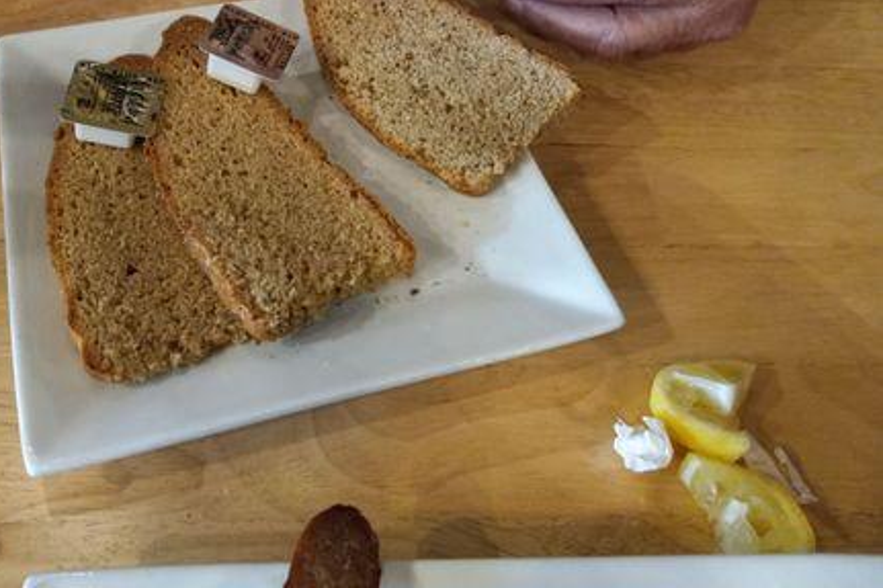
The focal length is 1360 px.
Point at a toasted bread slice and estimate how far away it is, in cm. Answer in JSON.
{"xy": [263, 197], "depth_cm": 60.6}
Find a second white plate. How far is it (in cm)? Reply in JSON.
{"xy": [341, 357], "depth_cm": 55.2}
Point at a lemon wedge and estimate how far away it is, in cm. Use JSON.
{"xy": [746, 509], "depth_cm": 52.7}
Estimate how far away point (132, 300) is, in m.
0.566
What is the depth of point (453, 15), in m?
0.690
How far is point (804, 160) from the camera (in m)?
0.668
